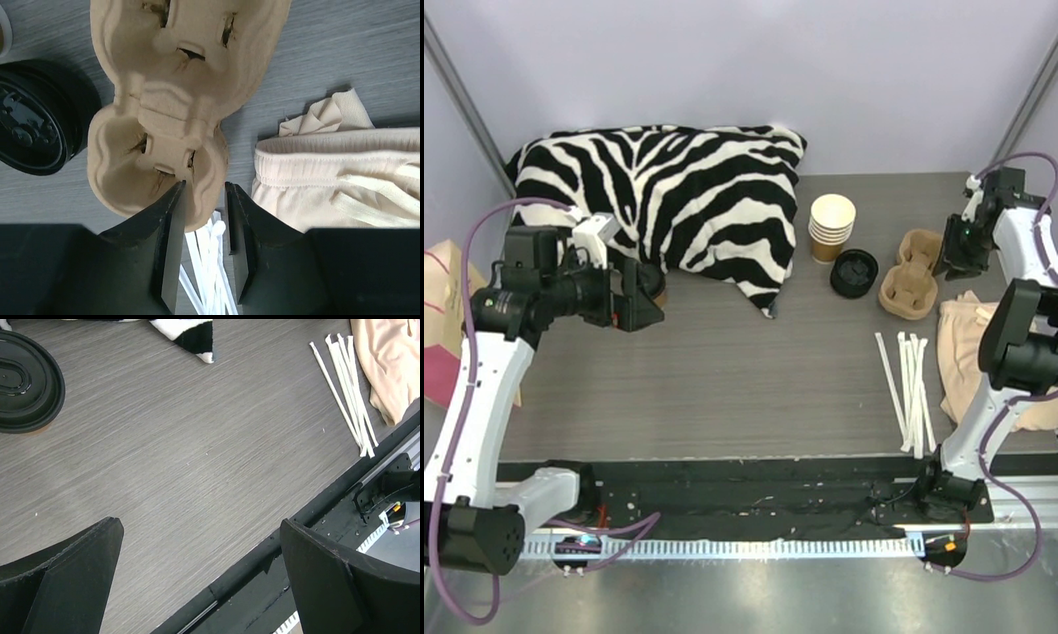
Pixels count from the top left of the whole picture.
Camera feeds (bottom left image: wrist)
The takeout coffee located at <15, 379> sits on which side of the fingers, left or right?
Left
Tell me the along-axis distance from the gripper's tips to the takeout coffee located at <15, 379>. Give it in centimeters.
14.2 centimetres
